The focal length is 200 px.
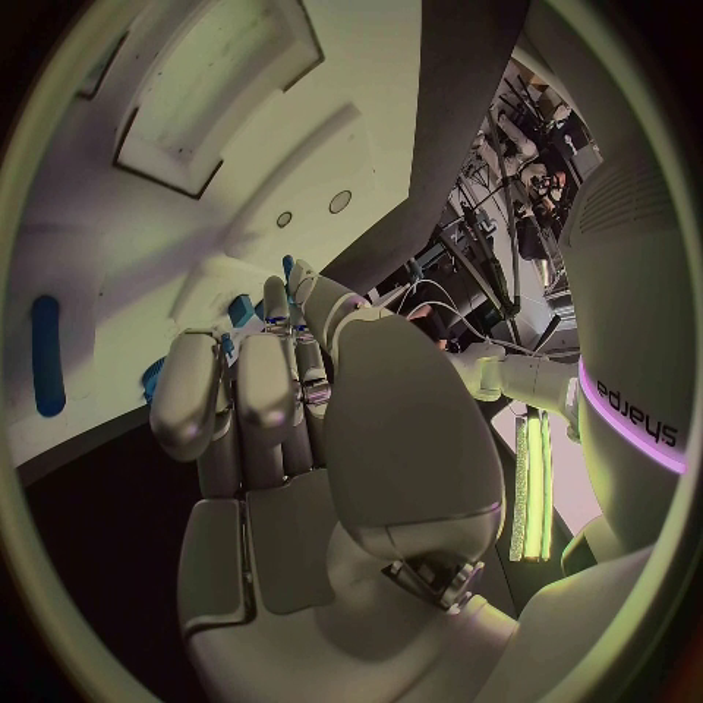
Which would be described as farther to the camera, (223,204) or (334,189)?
(334,189)

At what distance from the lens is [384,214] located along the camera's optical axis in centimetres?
23.0

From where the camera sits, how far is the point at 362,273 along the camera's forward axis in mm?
413

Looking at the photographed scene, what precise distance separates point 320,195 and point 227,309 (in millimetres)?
119

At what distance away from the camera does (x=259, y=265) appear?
0.510 feet

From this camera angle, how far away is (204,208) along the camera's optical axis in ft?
0.261

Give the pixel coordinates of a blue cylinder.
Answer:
(47, 371)

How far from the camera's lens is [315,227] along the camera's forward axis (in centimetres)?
16.1

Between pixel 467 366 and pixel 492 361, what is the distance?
6.5 centimetres

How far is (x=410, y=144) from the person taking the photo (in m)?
0.133

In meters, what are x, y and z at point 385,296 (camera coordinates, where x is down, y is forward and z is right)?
(-0.356, 1.554, 0.323)

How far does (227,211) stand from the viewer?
3.66 inches

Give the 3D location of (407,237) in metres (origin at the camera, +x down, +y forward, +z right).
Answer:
(-0.197, 0.389, 0.134)

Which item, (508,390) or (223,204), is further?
(508,390)

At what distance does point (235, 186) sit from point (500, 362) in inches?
20.97

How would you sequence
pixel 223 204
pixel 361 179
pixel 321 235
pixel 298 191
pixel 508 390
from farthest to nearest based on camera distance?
pixel 508 390 > pixel 321 235 > pixel 361 179 > pixel 298 191 > pixel 223 204

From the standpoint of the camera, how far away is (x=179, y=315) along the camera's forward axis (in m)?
0.122

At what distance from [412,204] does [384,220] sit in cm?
5.6
